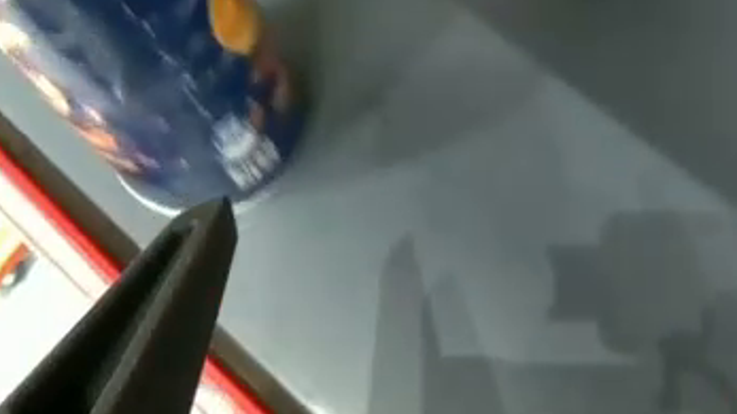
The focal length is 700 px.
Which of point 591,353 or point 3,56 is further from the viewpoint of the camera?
point 3,56

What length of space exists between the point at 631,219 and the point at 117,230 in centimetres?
17.8

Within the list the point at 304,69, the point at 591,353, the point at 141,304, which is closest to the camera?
the point at 141,304

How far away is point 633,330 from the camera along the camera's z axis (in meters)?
0.218

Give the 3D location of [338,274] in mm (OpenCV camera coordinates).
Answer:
(-9, 23, 238)

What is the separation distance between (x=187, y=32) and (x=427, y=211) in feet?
0.337

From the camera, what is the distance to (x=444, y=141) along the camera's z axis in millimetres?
252

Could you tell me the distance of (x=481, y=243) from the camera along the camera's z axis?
23.6 centimetres

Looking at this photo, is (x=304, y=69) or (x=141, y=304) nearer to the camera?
(x=141, y=304)

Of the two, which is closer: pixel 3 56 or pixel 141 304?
pixel 141 304

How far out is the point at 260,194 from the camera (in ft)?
0.824

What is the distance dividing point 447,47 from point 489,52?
0.053 ft

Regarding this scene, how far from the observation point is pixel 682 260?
22.5 centimetres

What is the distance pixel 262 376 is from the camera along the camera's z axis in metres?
0.230

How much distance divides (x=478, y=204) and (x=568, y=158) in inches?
1.46

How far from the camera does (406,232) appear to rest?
240 mm

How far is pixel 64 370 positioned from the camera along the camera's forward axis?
0.290 ft

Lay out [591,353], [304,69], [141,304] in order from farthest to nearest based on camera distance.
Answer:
[304,69]
[591,353]
[141,304]

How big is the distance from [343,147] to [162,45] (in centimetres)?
9.4

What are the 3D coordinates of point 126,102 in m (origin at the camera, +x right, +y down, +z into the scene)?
(-0.060, -0.026, 0.185)

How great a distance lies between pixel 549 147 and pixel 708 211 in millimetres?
60

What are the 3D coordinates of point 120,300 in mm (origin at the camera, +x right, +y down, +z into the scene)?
(-33, 13, 99)

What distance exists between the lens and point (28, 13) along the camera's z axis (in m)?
0.154
